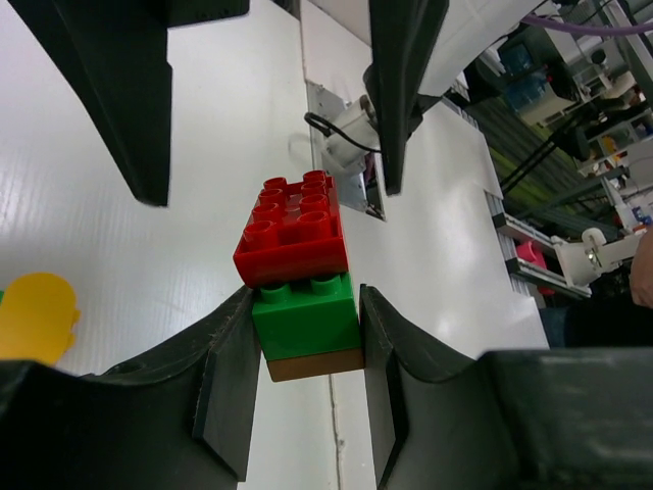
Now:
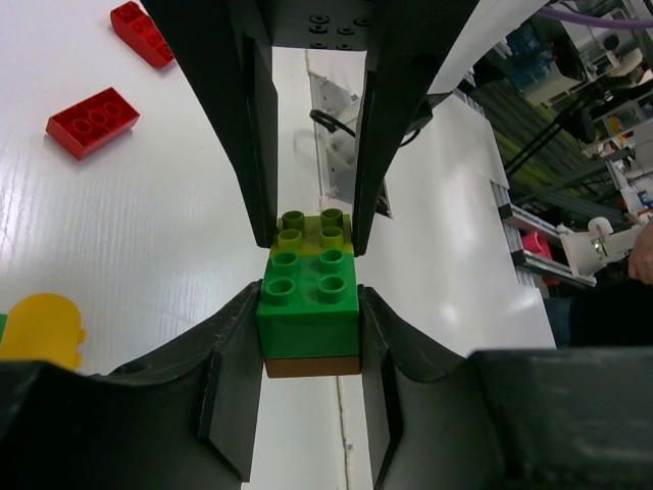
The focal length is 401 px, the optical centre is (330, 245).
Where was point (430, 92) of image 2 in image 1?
[421, 91]
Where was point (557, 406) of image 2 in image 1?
on the gripper
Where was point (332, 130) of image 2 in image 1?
[327, 134]
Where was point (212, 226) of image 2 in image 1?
[208, 220]
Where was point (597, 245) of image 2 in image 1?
[591, 255]
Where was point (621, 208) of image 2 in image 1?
[617, 225]
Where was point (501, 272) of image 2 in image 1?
[496, 280]
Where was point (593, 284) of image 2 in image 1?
[588, 295]
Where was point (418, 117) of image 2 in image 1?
[410, 120]
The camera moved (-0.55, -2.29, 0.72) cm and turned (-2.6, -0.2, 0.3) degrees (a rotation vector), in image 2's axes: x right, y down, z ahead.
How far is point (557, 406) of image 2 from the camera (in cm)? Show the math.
Match in image 1: it moves with the camera, so can't triangulate
Estimated depth ~ 3.2 cm
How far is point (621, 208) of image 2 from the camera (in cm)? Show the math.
Match in image 1: (617, 225)
Lens distortion: small
Corrected for the turn = (617, 225) rotated by (2.6, 0.2, -0.3) degrees = (620, 205)
Disparity in y = 205 - 208 = -3 px, too small to triangulate
Estimated depth ~ 262.6 cm
